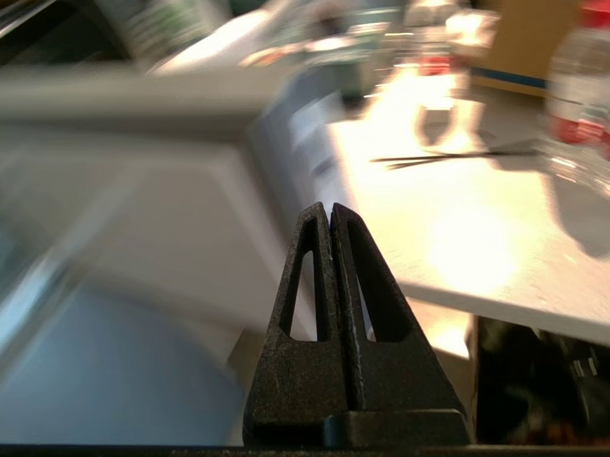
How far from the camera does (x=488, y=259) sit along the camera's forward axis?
0.52 metres

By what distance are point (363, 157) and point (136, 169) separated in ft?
1.44

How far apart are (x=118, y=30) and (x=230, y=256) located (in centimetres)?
86.2

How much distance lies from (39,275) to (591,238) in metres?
0.89

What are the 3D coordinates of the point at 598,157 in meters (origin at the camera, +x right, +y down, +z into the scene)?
(0.378, -0.092, 0.543)

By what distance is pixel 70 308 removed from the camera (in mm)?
751

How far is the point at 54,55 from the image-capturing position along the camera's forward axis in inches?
34.09

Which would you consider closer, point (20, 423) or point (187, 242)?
point (187, 242)

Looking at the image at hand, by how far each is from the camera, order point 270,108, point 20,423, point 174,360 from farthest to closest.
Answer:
point 174,360 > point 20,423 > point 270,108

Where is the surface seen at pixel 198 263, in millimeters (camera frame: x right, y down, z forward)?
(-114, 37, 437)

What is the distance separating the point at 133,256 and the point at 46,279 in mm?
397

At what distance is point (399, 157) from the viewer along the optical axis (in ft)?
2.24

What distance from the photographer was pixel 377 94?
81.2 cm

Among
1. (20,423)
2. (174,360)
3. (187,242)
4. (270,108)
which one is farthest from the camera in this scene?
(174,360)

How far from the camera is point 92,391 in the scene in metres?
0.81

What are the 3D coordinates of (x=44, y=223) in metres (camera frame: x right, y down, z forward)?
(-0.355, -0.007, 0.549)

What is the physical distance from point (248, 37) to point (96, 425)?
32.68 inches

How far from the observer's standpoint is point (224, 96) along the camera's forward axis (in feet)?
0.94

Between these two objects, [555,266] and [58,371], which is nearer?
[555,266]

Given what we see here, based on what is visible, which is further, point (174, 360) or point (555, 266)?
point (174, 360)

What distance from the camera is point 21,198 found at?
1.687 feet

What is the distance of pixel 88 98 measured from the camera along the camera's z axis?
1.121 ft

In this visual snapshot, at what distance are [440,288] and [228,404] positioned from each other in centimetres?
96.9
